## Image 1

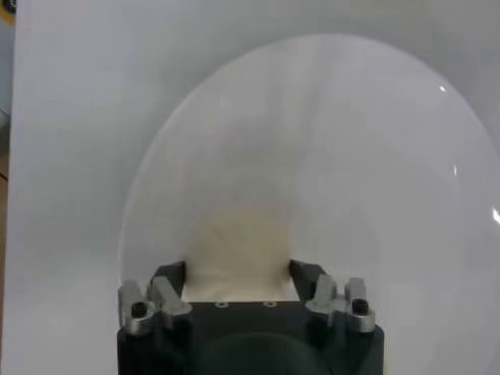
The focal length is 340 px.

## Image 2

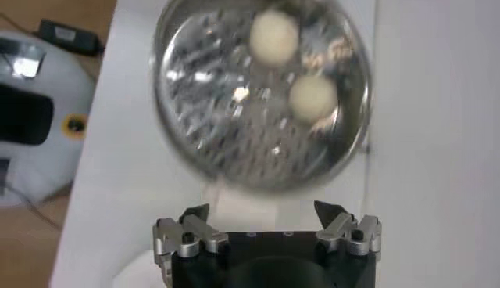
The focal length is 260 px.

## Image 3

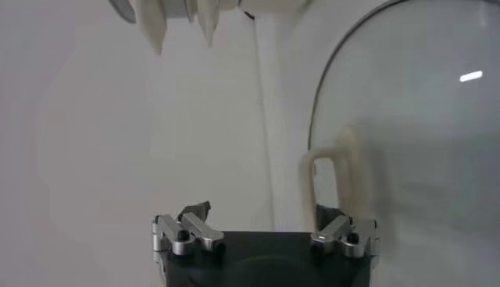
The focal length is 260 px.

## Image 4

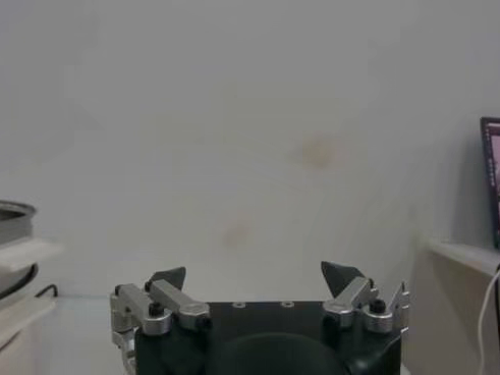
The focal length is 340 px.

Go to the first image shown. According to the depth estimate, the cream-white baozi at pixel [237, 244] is 24.1 centimetres from the camera.
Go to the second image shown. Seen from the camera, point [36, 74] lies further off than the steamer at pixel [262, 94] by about 44.8 centimetres.
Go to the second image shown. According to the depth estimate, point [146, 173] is 46.5 centimetres from the camera.
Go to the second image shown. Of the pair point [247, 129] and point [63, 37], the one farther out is point [63, 37].
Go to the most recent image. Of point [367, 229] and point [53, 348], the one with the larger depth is point [367, 229].
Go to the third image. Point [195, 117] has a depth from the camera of 58.3 centimetres.
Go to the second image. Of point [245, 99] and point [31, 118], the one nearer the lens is point [245, 99].
